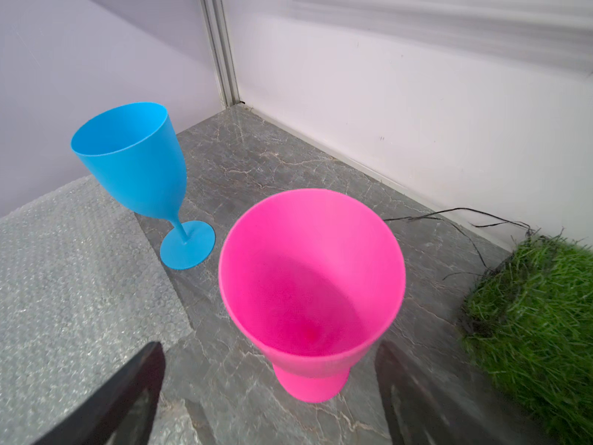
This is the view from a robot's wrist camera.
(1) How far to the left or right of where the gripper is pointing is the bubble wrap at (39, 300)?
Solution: The TCP must translate sideways to align with the bubble wrap at (39, 300), by 28.3cm left.
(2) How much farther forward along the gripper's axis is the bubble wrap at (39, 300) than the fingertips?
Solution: The approach-axis offset between the TCP and the bubble wrap at (39, 300) is 16.6cm.
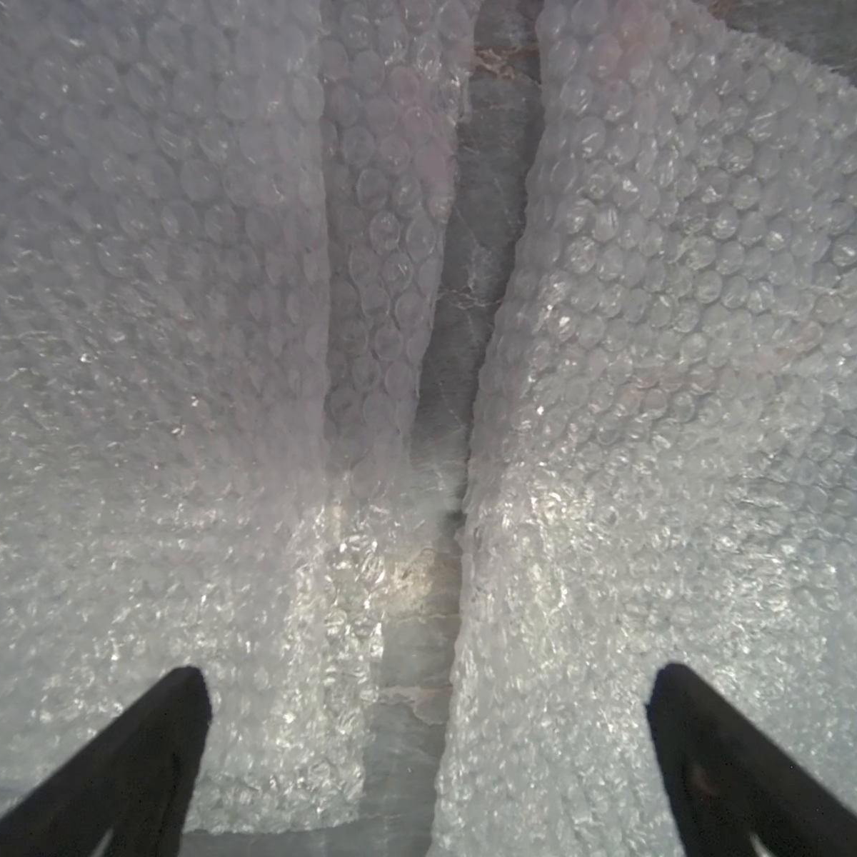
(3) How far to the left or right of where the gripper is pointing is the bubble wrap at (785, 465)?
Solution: The TCP must translate sideways to align with the bubble wrap at (785, 465), by 13.8cm right.
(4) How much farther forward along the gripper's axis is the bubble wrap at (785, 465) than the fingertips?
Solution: The approach-axis offset between the TCP and the bubble wrap at (785, 465) is 9.2cm.
